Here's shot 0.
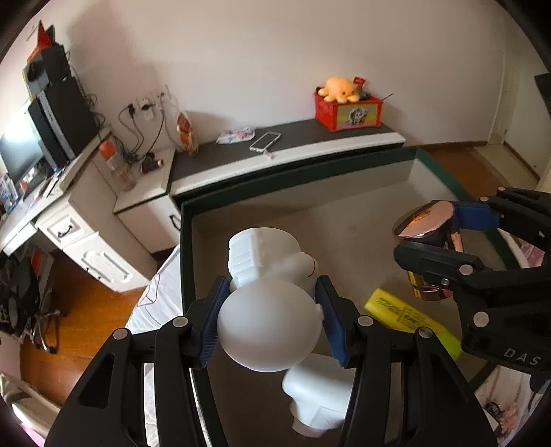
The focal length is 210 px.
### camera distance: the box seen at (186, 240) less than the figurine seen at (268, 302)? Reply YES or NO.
NO.

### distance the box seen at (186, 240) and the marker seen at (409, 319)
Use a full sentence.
In the real scene, the box seen at (186, 240) and the marker seen at (409, 319) are separated by 18.8 centimeters, point to point.

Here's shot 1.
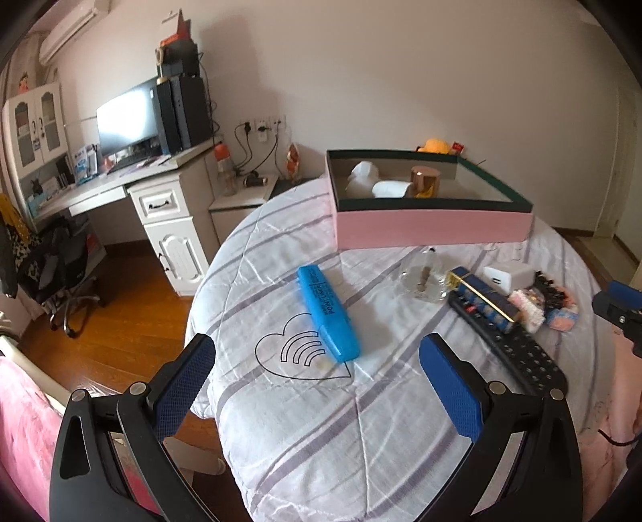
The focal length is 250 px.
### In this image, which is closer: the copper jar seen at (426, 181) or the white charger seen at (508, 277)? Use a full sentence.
Between the copper jar seen at (426, 181) and the white charger seen at (508, 277), the one that comes first in depth is the white charger.

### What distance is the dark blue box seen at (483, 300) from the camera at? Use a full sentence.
The camera is separated from the dark blue box seen at (483, 300) by 16.6 centimeters.

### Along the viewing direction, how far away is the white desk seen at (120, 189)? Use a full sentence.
The white desk seen at (120, 189) appears at a camera distance of 80.4 centimeters.

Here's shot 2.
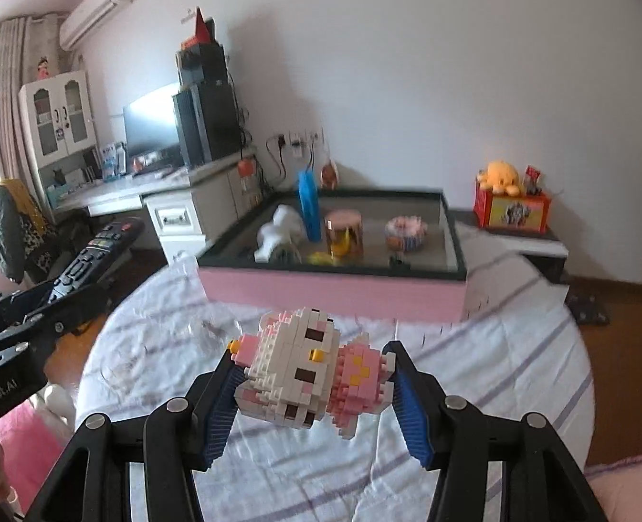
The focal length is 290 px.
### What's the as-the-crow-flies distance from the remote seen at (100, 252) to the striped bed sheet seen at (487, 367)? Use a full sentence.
A straight line from the remote seen at (100, 252) to the striped bed sheet seen at (487, 367) would be 28.9 centimeters long.

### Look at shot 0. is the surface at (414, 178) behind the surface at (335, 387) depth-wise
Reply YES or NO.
YES.

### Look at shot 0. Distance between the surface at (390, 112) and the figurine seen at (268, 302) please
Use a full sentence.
distance from the surface at (390, 112) to the figurine seen at (268, 302) is roughly 155.3 centimeters

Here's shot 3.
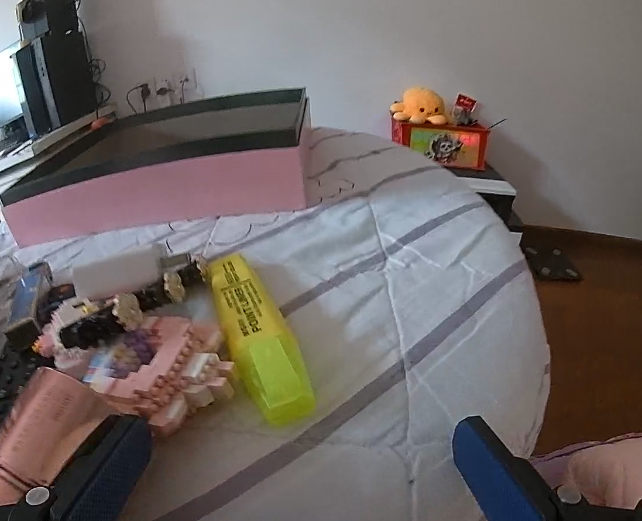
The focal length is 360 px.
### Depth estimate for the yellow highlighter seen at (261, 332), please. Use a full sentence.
Relative to the camera, the yellow highlighter seen at (261, 332) sits at a depth of 13.3 centimeters.

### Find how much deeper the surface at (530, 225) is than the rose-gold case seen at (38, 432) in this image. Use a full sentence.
The distance from the camera to the surface at (530, 225) exceeds that to the rose-gold case seen at (38, 432) by 145.2 centimeters.

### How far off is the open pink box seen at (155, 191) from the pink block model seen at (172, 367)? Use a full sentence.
In the real scene, the pink block model seen at (172, 367) and the open pink box seen at (155, 191) are separated by 16.8 centimeters, point to point.

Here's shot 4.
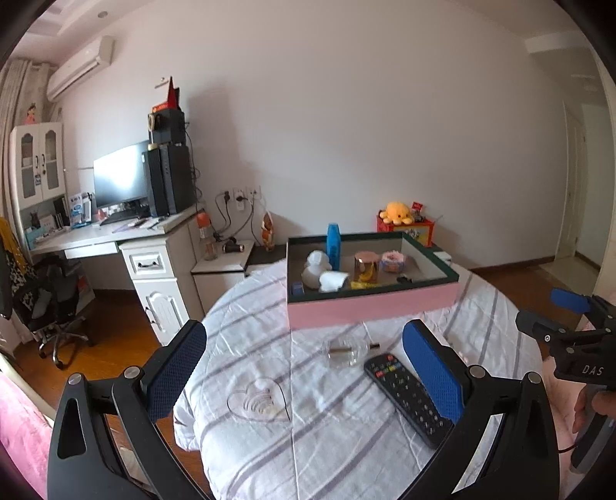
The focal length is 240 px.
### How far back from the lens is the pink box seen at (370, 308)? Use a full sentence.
The distance from the camera to the pink box seen at (370, 308) is 32.5 centimeters.

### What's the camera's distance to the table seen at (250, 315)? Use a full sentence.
The camera sees the table seen at (250, 315) at a depth of 35.5 centimeters.

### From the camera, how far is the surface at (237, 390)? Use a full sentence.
The camera sees the surface at (237, 390) at a depth of 22.6 centimeters.

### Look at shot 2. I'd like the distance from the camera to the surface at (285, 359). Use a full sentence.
The camera's distance to the surface at (285, 359) comes out to 8.8 centimeters.

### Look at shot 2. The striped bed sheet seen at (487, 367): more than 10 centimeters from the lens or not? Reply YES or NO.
YES.

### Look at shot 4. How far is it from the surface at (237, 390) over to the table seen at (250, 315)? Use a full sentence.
Taking depth into account, the surface at (237, 390) and the table seen at (250, 315) are 14.1 centimeters apart.

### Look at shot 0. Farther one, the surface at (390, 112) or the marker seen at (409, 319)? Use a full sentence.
Seen from the camera, of the surface at (390, 112) and the marker seen at (409, 319) the further one is the surface at (390, 112).

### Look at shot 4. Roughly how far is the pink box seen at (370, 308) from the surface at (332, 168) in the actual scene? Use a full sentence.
Going straight from the pink box seen at (370, 308) to the surface at (332, 168) covers 118.0 centimeters.

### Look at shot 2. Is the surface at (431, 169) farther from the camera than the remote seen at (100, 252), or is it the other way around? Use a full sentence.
From the camera's viewpoint, the farther of the surface at (431, 169) and the remote seen at (100, 252) is the surface at (431, 169).

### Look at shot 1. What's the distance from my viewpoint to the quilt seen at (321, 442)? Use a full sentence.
The photo places the quilt seen at (321, 442) at a depth of 11.7 centimeters.

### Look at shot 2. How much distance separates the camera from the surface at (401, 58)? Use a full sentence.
From where the picture was taken, the surface at (401, 58) is about 102.3 centimeters away.

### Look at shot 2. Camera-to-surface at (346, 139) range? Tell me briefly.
The surface at (346, 139) sits 128.7 centimeters from the camera.

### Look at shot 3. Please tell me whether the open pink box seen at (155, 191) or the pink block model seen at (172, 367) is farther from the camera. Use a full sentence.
In terms of distance to the camera, between the open pink box seen at (155, 191) and the pink block model seen at (172, 367) the larger belongs to the open pink box.

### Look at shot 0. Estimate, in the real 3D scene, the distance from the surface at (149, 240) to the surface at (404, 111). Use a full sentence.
The straight-line distance between the surface at (149, 240) and the surface at (404, 111) is 181.1 centimeters.

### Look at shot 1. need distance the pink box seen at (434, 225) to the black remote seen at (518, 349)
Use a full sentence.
The distance from the pink box seen at (434, 225) to the black remote seen at (518, 349) is 16.2 centimeters.

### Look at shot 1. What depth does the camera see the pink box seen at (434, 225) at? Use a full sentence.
The camera depth at the pink box seen at (434, 225) is 25.2 centimeters.

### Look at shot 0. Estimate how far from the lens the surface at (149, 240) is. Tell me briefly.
The depth of the surface at (149, 240) is 94.8 centimeters.

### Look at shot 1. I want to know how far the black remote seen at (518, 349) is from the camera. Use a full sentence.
The black remote seen at (518, 349) has a depth from the camera of 13.4 centimeters.

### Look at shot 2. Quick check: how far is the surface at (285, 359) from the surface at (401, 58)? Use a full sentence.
Measured in 3D, the distance from the surface at (285, 359) to the surface at (401, 58) is 135.7 centimeters.

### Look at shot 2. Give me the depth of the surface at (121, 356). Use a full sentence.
The photo places the surface at (121, 356) at a depth of 24.8 centimeters.

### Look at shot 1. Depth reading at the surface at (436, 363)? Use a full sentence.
The distance between the lens and the surface at (436, 363) is 8.9 centimeters.

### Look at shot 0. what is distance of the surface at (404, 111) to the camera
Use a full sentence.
The range from the camera to the surface at (404, 111) is 113.0 centimeters.

